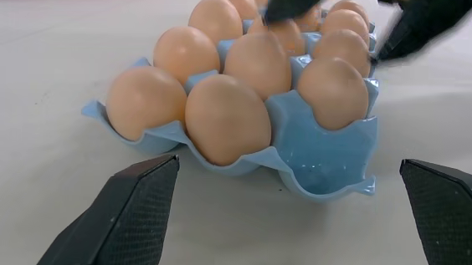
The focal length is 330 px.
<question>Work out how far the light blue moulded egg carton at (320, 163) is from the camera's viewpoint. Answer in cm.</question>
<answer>~15.2 cm.</answer>
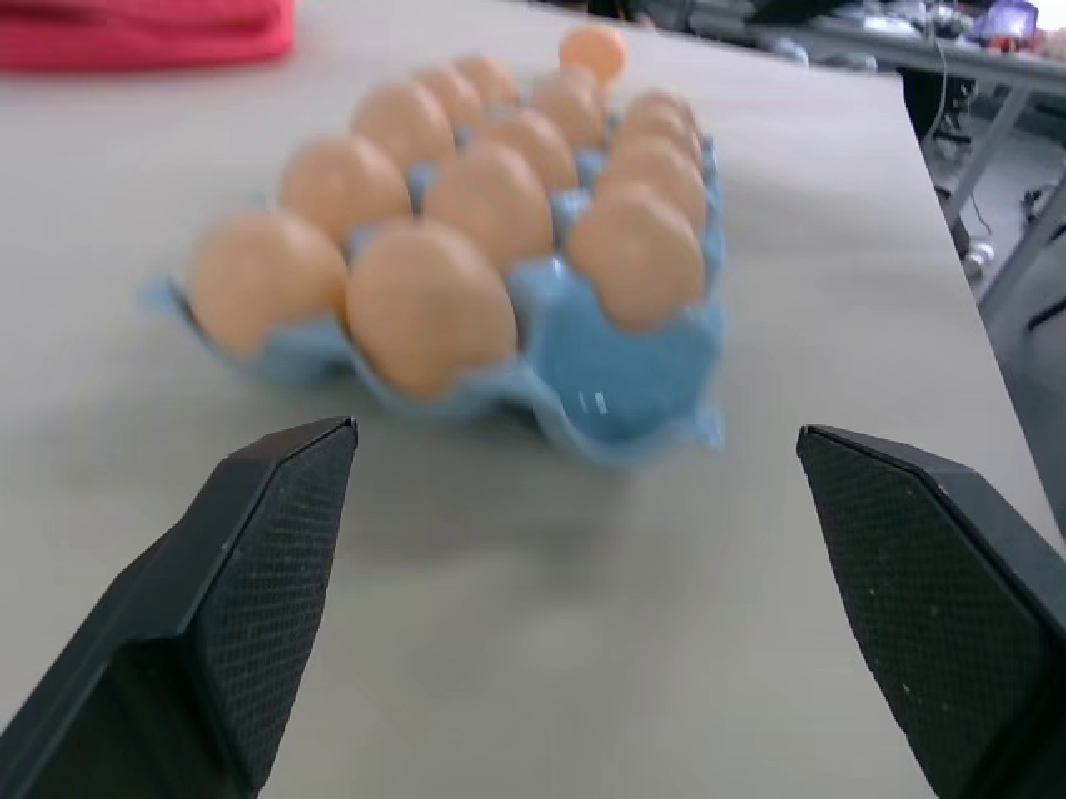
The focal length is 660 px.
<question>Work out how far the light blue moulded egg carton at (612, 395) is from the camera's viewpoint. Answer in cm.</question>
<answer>~15.3 cm.</answer>
